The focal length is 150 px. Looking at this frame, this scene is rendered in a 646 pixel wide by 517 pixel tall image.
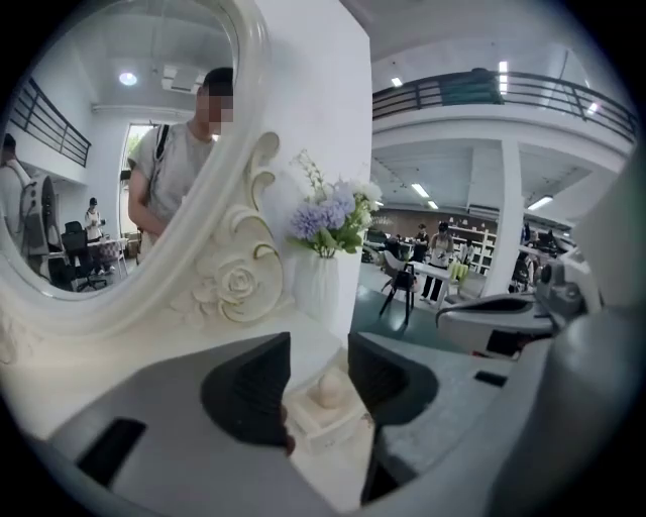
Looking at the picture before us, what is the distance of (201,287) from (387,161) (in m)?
3.903

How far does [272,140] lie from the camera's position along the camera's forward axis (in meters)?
0.191

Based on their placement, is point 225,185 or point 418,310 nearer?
point 225,185

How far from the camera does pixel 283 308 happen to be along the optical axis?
0.962 feet

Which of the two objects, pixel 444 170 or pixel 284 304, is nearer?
pixel 284 304

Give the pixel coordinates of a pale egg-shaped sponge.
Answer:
(329, 398)

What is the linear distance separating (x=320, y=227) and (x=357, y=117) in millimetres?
441

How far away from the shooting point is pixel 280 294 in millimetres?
276

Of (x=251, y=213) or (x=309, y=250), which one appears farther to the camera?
(x=309, y=250)

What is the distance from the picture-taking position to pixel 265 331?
25.4 cm

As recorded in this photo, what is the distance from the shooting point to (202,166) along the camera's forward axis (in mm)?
150

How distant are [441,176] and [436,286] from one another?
2683 mm

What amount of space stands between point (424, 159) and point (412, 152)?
41.8 cm

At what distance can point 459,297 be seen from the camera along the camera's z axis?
201.0 centimetres

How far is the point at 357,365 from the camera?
0.079 meters

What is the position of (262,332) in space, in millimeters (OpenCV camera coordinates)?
(-105, 136, 250)

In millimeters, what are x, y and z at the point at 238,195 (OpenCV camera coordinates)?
(-116, -88, 192)

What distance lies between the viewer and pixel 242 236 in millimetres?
210
